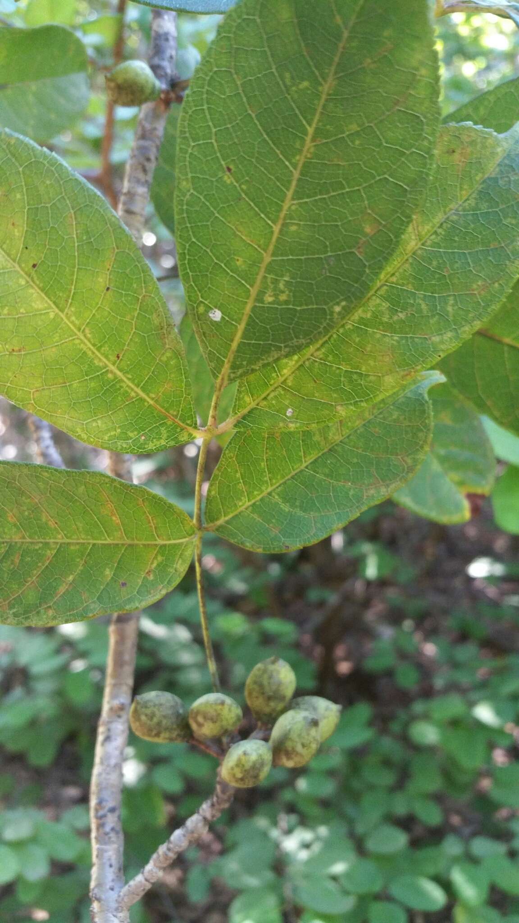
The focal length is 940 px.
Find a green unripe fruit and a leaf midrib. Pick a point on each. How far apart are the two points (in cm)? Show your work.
Green unripe fruit: pixel (270, 688), depth ≈ 10.7 cm
Leaf midrib: pixel (364, 301), depth ≈ 8.6 cm
Gap across the image ≈ 4.1 cm
Depth gap = 10.7 − 8.6 = 2.1 cm
Distance = √(gap across the image² + depth gap²) = √(4.1² + 2.1²) = 4.6 cm
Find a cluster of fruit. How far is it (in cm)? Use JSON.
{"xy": [225, 716], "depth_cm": 10.2}
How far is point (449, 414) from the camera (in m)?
0.143
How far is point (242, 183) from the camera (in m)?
0.082
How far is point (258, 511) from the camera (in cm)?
9.9
